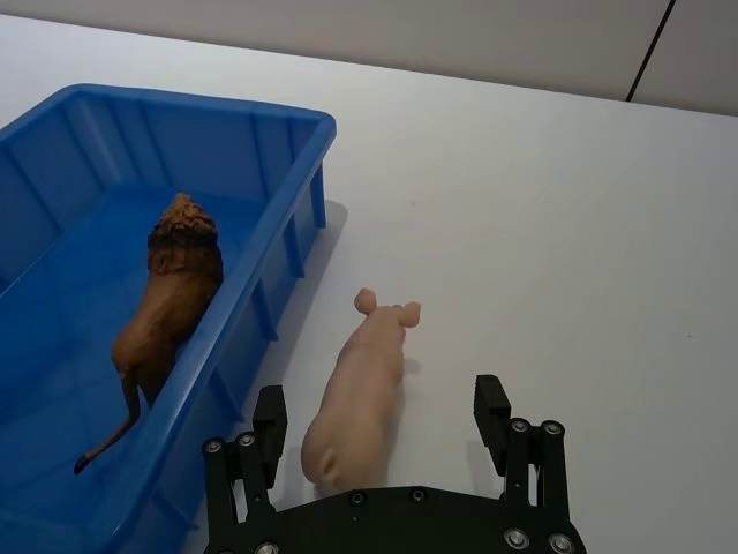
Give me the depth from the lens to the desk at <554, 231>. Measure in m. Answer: 0.306 metres
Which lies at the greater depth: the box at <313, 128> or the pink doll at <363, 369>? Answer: the box
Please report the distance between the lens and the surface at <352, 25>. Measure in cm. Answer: 45.6 centimetres
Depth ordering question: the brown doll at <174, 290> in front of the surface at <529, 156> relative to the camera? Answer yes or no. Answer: yes
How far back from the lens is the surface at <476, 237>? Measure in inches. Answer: 11.9 inches
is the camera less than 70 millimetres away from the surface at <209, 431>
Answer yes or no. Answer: no
